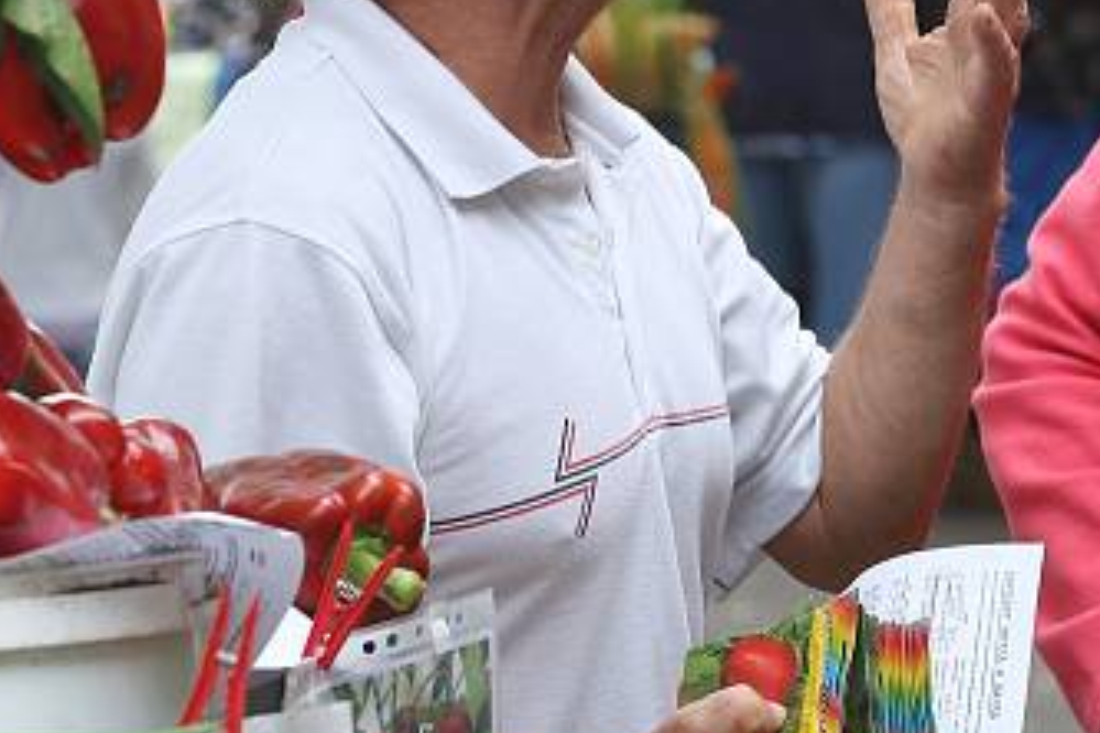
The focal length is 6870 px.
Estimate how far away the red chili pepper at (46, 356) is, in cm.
307.3
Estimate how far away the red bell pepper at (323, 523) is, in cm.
311.9
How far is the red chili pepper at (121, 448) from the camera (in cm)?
300.2
